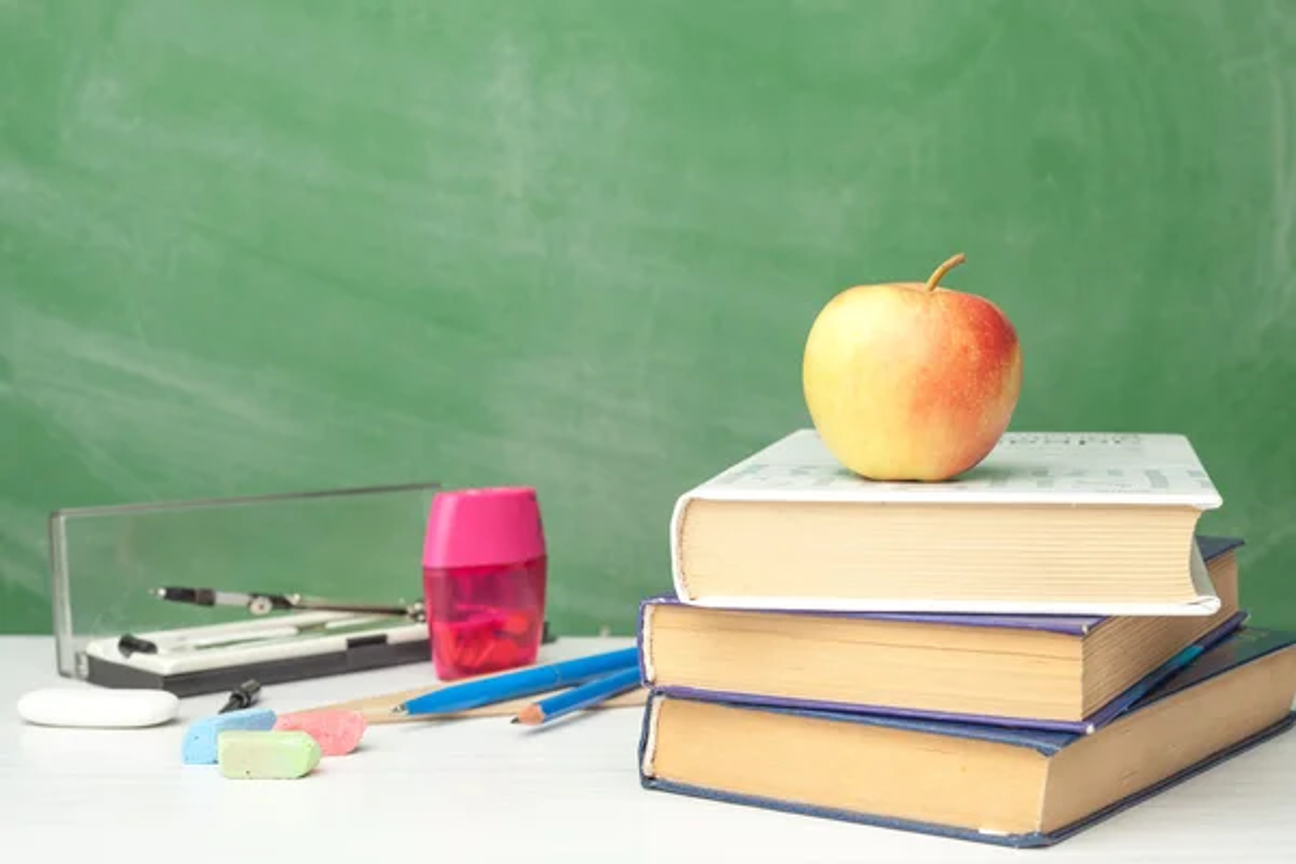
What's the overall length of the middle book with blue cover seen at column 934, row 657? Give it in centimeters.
approx. 19.4 cm
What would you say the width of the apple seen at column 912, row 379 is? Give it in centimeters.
approx. 7.3 cm
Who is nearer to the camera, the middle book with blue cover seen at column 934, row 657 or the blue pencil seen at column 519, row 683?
the middle book with blue cover
